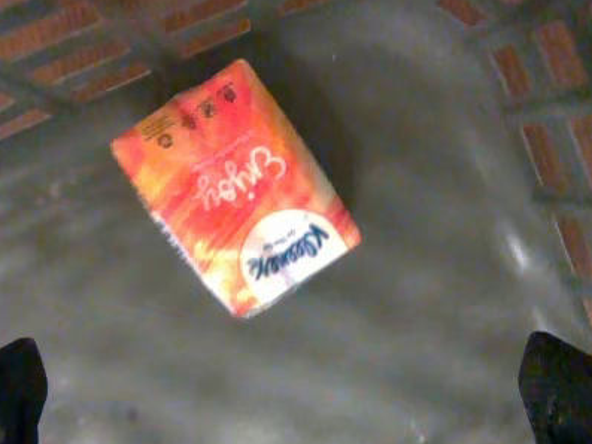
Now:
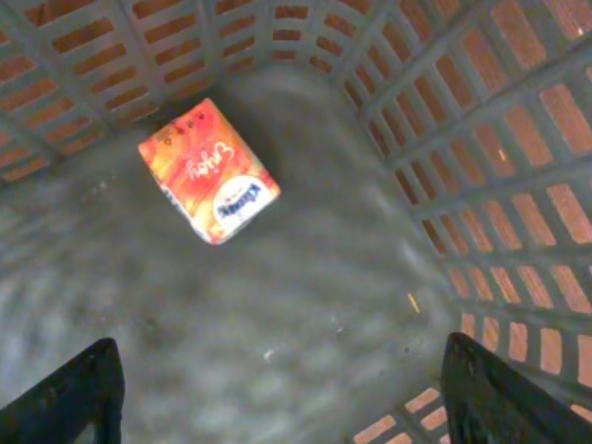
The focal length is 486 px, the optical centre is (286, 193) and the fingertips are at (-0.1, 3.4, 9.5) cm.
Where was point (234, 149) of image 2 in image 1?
[286, 162]
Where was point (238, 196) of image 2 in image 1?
[287, 243]
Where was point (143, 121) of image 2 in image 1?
[125, 90]
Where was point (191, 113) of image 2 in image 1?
[210, 88]
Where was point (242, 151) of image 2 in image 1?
[299, 165]
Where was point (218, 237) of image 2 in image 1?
[247, 307]
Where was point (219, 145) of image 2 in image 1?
[260, 152]
